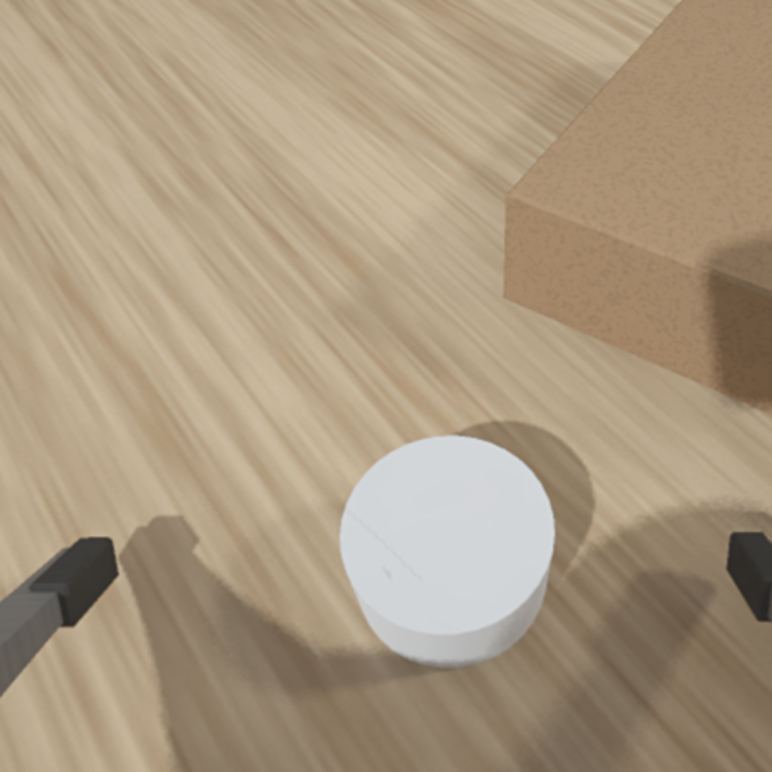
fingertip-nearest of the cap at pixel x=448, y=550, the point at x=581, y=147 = cap at pixel x=448, y=550
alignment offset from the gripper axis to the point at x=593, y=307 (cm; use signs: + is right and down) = (3.5, -3.5)
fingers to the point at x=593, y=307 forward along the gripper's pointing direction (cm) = 4.3
